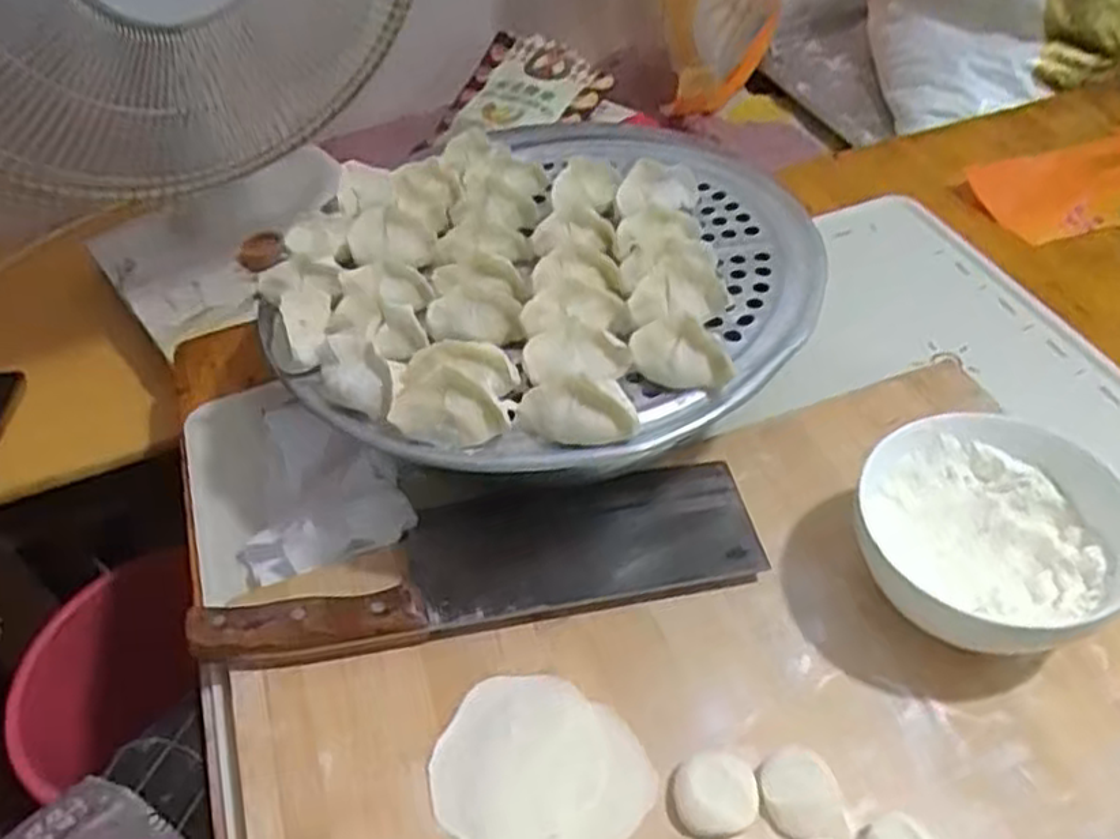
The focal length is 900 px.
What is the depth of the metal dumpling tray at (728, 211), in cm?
53.9
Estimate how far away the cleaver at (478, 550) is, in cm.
49.7
